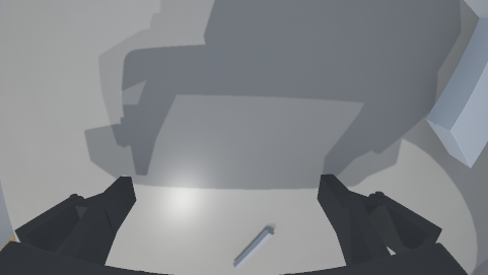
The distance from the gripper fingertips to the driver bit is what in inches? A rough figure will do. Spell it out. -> two inches
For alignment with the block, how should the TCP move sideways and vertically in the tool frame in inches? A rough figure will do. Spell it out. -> five inches right, then two inches up
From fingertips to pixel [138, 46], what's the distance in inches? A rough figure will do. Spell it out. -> four inches
